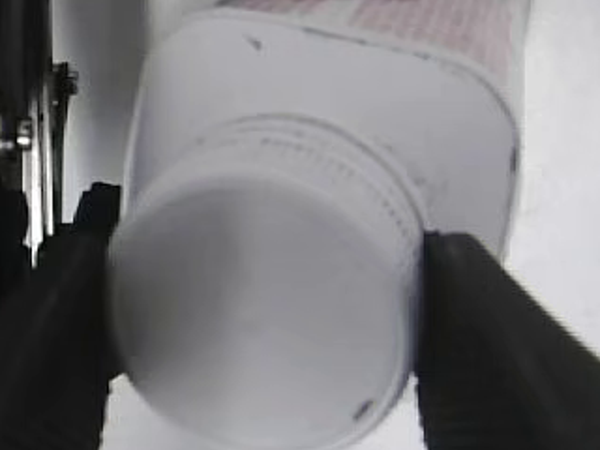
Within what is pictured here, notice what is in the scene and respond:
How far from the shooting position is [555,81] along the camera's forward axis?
21.1 cm

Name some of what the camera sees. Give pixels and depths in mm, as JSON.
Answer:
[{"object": "cap", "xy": [257, 304], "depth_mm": 108}]

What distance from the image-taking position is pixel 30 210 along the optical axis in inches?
7.29

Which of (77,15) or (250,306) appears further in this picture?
(77,15)

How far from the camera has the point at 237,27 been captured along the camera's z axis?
0.423 feet

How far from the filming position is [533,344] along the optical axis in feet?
0.30

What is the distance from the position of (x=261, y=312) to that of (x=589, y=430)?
0.04 meters

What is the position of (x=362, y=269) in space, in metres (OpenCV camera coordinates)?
(0.007, 0.005, 0.104)

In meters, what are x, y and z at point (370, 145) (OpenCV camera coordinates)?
(0.009, -0.010, 0.120)

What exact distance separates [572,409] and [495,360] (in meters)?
0.01

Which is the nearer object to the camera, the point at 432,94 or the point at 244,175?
the point at 244,175

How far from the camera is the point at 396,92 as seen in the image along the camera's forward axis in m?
0.12

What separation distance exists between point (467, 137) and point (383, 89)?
0.52 inches

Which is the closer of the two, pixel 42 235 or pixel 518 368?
pixel 518 368

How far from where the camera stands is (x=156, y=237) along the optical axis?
0.351ft

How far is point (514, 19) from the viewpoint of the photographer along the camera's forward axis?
189 millimetres

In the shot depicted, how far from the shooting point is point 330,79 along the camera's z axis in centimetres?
12.6

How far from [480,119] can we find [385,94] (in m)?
0.01
